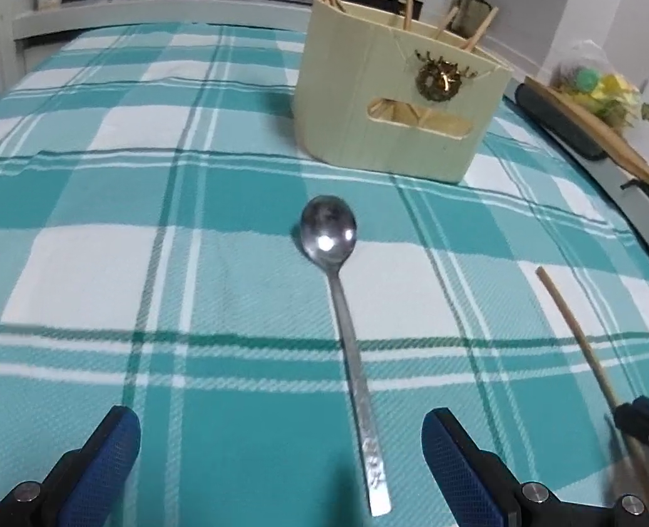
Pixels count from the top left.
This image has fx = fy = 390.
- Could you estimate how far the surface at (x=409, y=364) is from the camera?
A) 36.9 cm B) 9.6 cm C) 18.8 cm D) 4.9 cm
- C
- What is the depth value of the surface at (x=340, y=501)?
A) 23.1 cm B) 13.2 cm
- B
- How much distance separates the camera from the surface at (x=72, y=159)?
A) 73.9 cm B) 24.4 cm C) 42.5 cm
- B
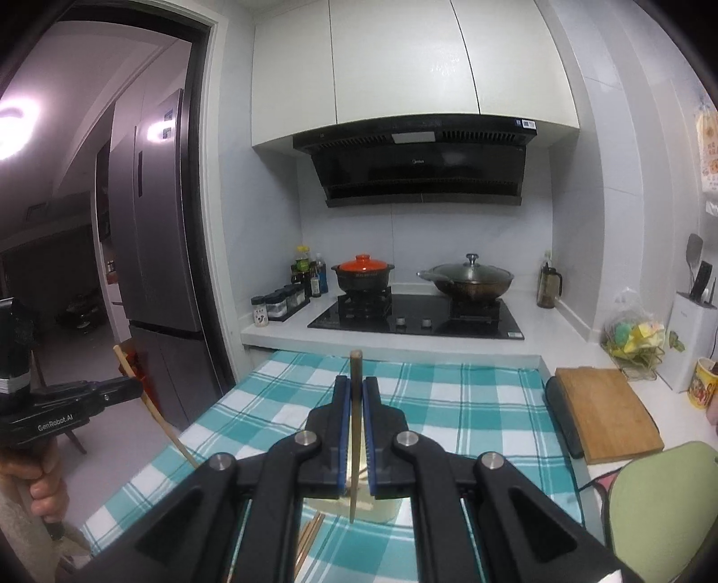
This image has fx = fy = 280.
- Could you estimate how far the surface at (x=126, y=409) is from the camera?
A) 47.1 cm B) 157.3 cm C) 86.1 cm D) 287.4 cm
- B
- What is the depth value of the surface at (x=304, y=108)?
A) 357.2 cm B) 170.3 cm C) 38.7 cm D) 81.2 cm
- D
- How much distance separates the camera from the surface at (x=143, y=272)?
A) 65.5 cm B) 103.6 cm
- B
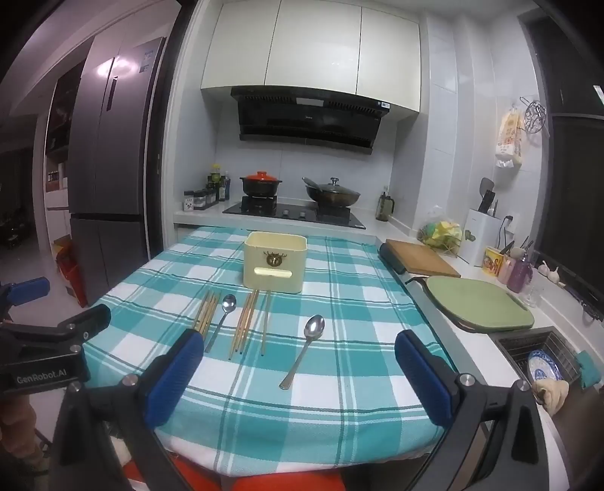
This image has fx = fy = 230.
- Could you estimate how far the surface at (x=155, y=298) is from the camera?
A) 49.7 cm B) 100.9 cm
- A
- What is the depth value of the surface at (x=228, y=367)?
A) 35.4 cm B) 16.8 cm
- A
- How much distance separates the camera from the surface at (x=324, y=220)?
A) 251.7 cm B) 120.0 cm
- B
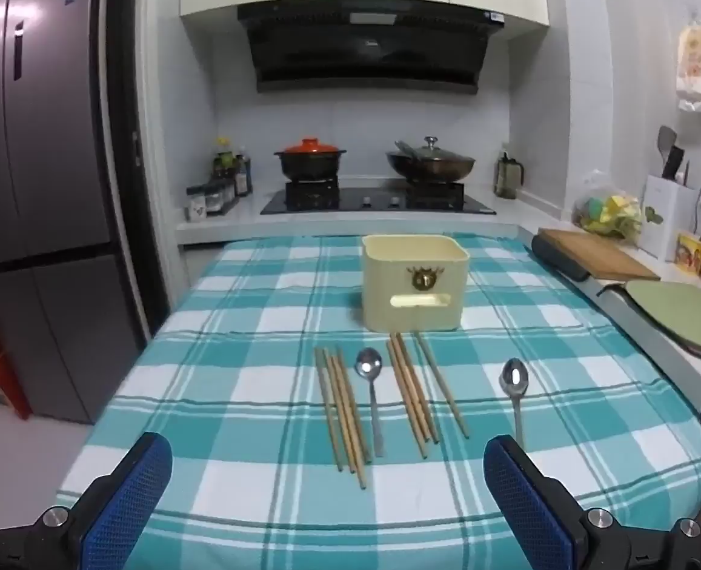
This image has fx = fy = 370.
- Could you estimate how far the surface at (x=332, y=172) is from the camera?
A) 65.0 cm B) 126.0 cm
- B
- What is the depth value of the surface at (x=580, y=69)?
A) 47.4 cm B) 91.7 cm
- B
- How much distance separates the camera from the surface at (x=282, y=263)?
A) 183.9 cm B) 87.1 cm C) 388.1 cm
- B
